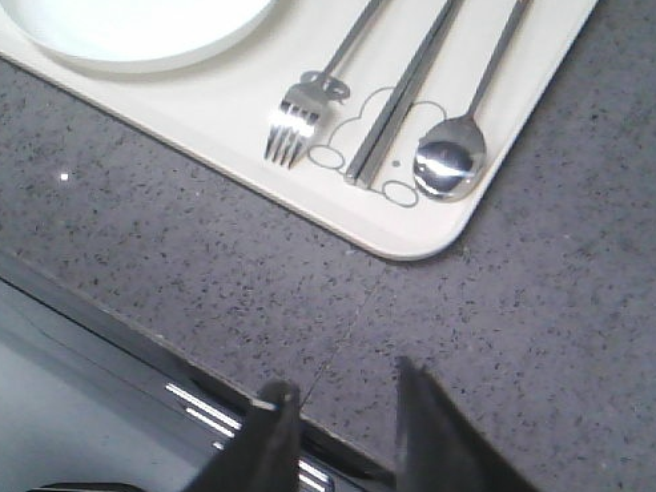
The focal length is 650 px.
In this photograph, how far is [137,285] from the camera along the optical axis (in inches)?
12.88

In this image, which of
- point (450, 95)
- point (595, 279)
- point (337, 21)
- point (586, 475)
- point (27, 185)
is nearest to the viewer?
point (586, 475)

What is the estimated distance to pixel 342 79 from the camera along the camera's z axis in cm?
38.9

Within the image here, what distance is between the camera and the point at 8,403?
3.816 feet

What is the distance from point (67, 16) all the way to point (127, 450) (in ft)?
2.877

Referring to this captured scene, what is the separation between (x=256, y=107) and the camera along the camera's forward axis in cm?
37.9

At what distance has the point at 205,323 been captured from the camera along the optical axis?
31.8 cm

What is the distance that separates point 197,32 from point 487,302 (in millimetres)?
238

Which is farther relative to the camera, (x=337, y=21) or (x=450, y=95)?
(x=337, y=21)

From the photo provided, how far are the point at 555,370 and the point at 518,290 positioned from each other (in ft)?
0.139

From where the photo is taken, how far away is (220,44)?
38.9cm

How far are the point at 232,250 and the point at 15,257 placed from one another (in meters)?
0.109

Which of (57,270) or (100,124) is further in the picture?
(100,124)

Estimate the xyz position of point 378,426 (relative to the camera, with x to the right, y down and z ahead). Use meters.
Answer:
(0.023, 0.081, 0.294)

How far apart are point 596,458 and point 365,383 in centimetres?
10.6

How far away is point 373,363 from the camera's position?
1.009 ft

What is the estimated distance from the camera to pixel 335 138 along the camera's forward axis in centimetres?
36.9

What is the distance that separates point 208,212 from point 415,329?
12.5 cm

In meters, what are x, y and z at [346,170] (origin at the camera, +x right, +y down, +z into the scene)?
(0.010, -0.041, 0.353)

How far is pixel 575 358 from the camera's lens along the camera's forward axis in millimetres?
307

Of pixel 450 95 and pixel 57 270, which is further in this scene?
pixel 450 95

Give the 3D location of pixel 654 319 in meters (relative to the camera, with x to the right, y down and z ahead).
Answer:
(0.158, 0.036, 0.316)

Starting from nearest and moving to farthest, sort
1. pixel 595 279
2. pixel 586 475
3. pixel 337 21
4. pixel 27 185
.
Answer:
pixel 586 475
pixel 595 279
pixel 27 185
pixel 337 21
